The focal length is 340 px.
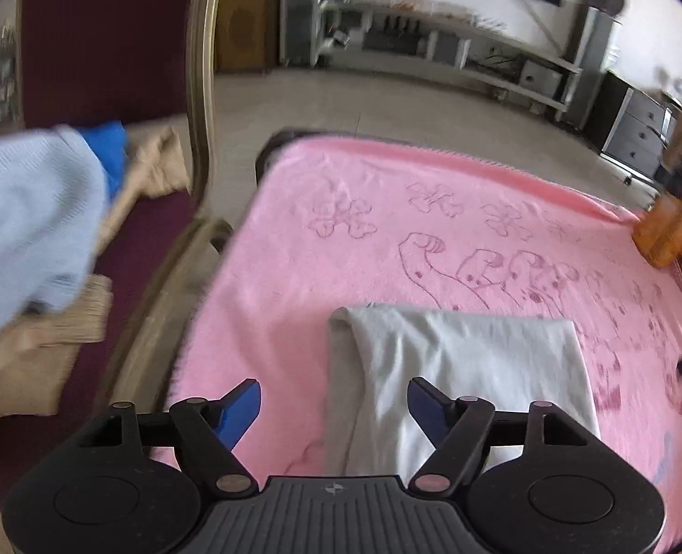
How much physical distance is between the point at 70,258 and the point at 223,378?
13.0 cm

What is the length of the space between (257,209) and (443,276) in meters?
0.19

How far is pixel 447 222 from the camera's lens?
0.35 m

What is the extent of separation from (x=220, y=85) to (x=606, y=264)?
2.02 metres

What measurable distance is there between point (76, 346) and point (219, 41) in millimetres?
2173

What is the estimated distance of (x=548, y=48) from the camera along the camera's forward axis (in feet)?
5.09

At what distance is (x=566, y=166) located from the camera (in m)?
1.40

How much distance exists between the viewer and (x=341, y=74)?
1.86 meters

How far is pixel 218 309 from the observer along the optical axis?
25.2 centimetres

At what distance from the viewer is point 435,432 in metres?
0.10

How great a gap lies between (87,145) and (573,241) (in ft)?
1.71

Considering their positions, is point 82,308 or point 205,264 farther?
point 205,264

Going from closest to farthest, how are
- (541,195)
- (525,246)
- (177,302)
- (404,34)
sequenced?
1. (177,302)
2. (525,246)
3. (541,195)
4. (404,34)

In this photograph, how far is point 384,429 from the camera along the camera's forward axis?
18.7 cm

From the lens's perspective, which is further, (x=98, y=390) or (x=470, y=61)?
(x=470, y=61)

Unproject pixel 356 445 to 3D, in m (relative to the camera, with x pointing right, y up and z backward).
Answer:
(0.010, -0.102, -0.188)

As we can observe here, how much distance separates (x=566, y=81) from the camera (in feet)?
5.11

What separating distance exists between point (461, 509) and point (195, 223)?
32.2cm

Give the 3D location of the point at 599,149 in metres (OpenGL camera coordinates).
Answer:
(1.695, 0.881, -1.646)

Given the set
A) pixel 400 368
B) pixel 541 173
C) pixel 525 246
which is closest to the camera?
pixel 400 368

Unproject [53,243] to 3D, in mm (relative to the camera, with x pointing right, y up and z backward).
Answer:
(-161, 23, -140)

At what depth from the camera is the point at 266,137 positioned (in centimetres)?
121.7

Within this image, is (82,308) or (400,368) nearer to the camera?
(82,308)
